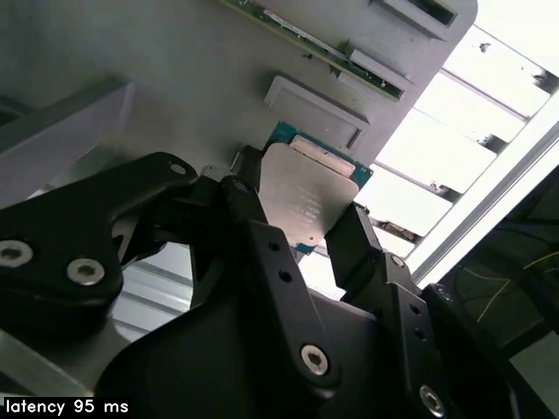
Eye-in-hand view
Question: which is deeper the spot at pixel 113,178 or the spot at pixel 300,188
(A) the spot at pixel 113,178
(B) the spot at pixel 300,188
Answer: (B)

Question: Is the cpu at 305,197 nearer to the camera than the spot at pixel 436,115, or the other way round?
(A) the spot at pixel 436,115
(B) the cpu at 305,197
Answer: (B)

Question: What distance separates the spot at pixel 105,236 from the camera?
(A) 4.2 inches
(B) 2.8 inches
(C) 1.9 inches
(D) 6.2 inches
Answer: (B)

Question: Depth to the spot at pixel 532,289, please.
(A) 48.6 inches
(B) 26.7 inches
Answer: (A)

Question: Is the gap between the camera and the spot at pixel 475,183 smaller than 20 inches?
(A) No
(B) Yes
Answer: (B)

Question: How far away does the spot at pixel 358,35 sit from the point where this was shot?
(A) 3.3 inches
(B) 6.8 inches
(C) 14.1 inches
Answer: (B)

